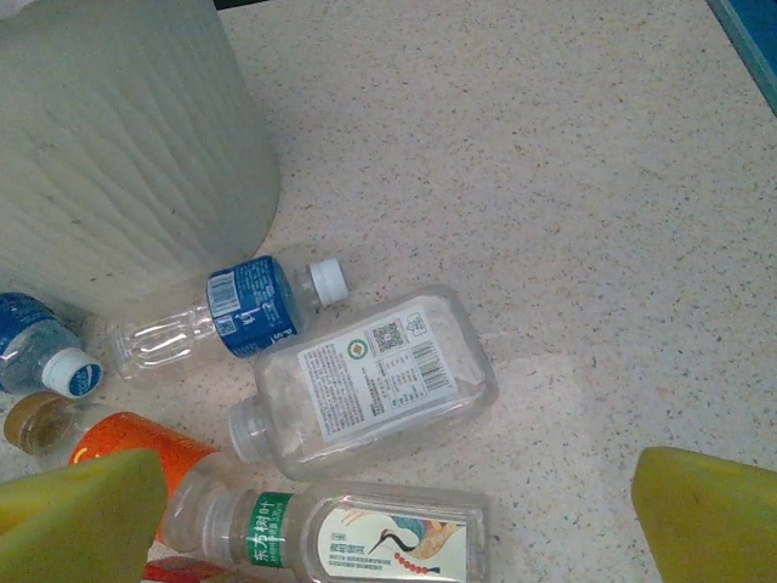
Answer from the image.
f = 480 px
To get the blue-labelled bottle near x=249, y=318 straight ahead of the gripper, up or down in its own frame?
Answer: down
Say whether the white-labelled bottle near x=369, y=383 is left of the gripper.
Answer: yes
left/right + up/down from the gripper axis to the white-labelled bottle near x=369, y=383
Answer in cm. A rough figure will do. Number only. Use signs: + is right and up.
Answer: (-1, -10)
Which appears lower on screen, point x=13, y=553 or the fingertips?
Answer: point x=13, y=553
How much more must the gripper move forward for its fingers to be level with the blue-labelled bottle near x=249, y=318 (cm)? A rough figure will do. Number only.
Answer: 20
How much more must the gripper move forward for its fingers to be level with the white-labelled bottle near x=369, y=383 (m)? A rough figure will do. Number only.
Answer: 0.17
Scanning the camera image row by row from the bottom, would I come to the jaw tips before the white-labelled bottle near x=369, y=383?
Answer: yes
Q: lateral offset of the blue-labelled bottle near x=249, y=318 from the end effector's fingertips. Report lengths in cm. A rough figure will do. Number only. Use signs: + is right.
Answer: -9
